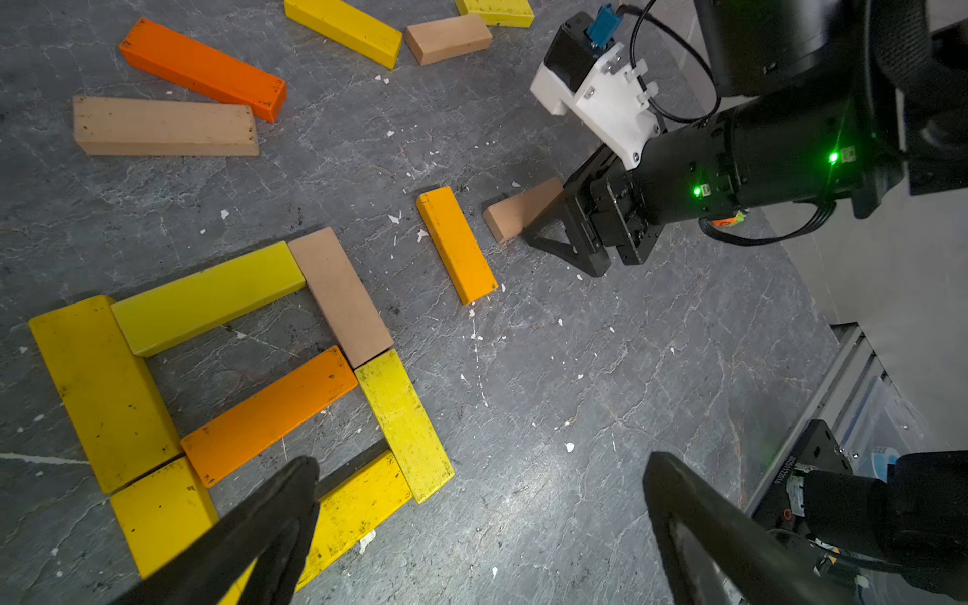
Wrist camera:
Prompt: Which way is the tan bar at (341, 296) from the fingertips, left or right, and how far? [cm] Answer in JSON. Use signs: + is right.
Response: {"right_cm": -9.3}

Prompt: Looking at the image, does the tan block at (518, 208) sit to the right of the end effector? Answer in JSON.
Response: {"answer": true}

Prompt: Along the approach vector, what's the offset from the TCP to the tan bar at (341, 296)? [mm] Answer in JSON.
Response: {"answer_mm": 136}

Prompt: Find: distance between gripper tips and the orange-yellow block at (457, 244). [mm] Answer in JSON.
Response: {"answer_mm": 193}

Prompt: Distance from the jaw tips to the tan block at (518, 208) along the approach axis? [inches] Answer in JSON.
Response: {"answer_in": 9.4}

